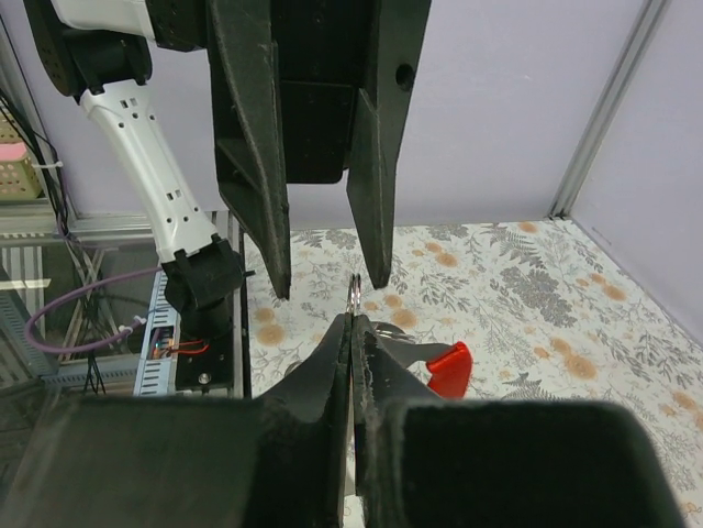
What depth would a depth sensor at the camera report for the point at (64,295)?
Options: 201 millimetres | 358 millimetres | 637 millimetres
637 millimetres

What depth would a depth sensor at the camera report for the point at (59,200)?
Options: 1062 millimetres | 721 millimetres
721 millimetres

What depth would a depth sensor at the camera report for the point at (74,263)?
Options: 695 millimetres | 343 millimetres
695 millimetres

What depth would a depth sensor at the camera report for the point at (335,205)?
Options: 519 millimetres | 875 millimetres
875 millimetres

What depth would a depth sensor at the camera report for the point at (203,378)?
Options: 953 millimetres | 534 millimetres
534 millimetres

